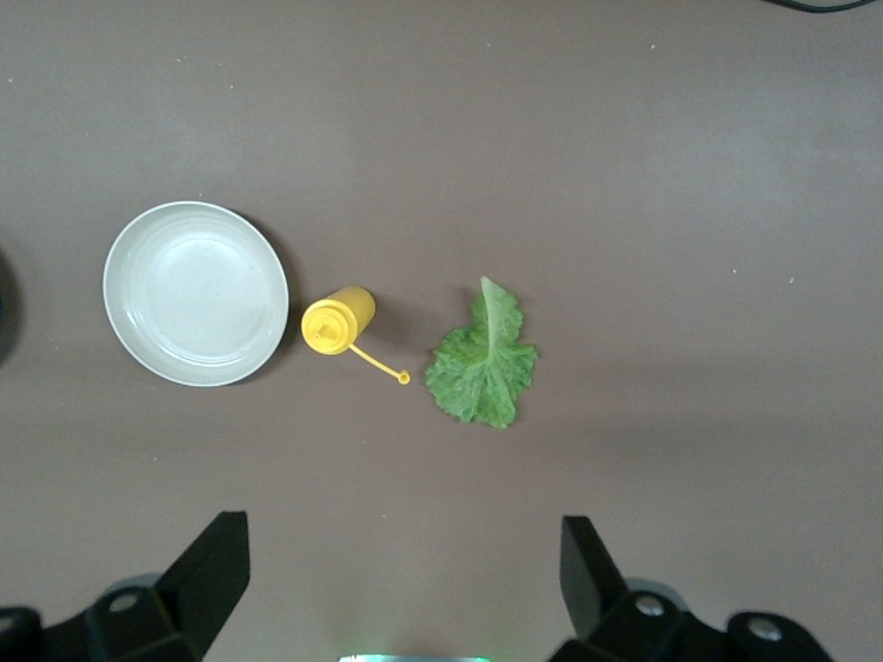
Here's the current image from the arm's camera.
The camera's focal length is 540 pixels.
In image terms, which way, right or left, should the gripper shift to go from the yellow squeeze bottle seen at (335, 320) over to the green lettuce leaf?
right

Sweeping across the picture rightward, which of the green lettuce leaf or the yellow squeeze bottle seen at (335, 320) gets touched first?
the yellow squeeze bottle

